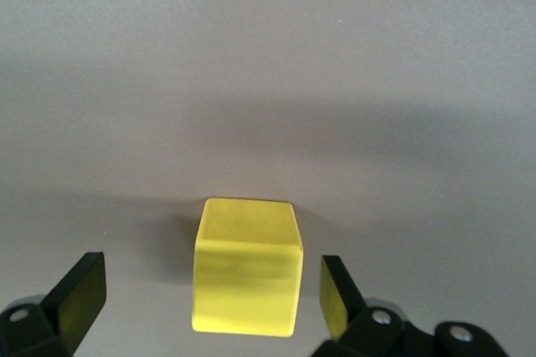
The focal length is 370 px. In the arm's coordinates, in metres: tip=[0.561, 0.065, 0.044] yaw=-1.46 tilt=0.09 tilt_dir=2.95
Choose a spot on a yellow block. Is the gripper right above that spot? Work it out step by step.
Yellow block: at (249, 248)
Where the gripper would land: (216, 264)
Offset right in the image ≈ 0.015 m
Offset up in the image ≈ 0.008 m
Image right, in the arm's axes = (cos(yaw), sin(yaw)) = (cos(-1.46), sin(-1.46)) = (0.111, -0.994)
Image up, in the arm's axes = (-sin(yaw), cos(yaw)) = (0.994, 0.111)
Move = offset right × image right + offset up × image up = 0.015 × (0.111, -0.994) + 0.008 × (0.994, 0.111) = (0.010, -0.014) m
Goal = tip + move = (0.561, 0.065) + (0.010, -0.014) = (0.571, 0.051) m
Length of the move = √(0.010² + (-0.014)²) = 0.017 m
Lined up (within 0.02 m)? 0.017 < 0.02, so yes
